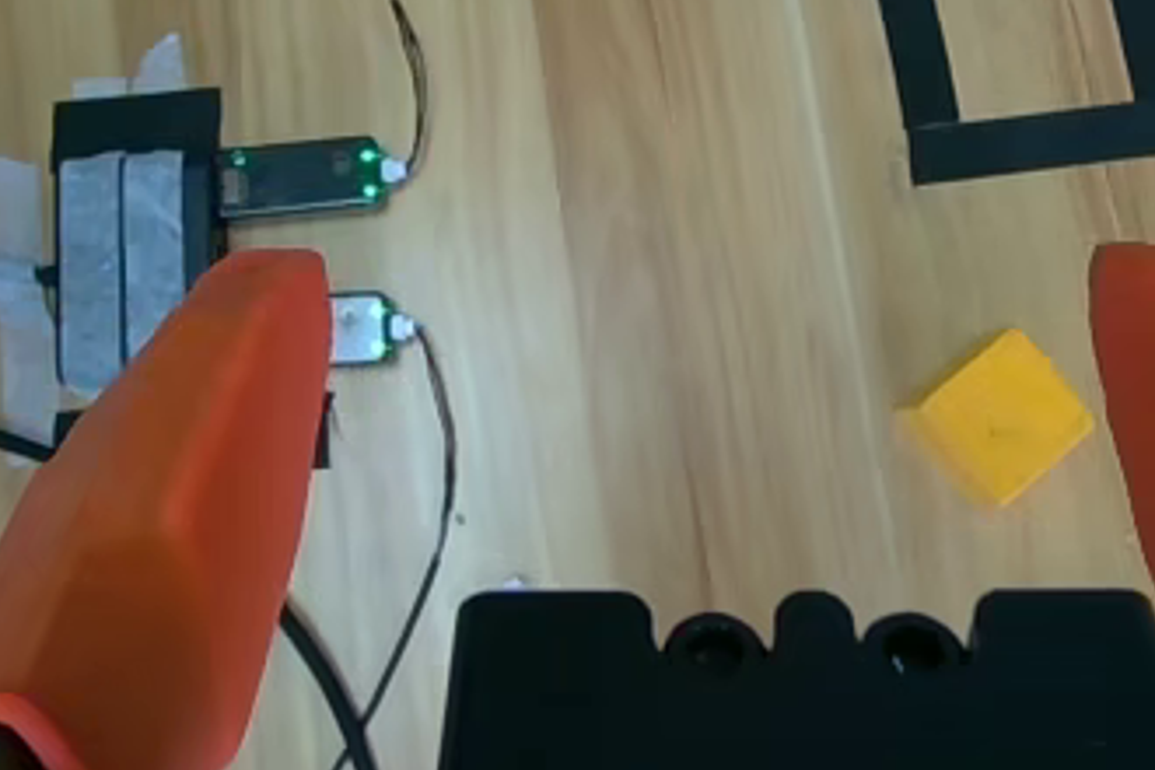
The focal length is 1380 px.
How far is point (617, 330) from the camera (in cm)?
45.5
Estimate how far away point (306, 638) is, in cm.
42.8
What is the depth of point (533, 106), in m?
0.47
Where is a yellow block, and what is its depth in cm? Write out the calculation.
Position in the image: (1002, 418)
Endpoints: (946, 467), (1059, 374)
Apparent size = sqrt((1059 - 946)**2 + (467 - 374)**2) = 146 px
Actual size ~ 4.5 cm
Distance = focal length * actual size / apparent size = 1380 * 4.5 / 146 = 42.5 cm
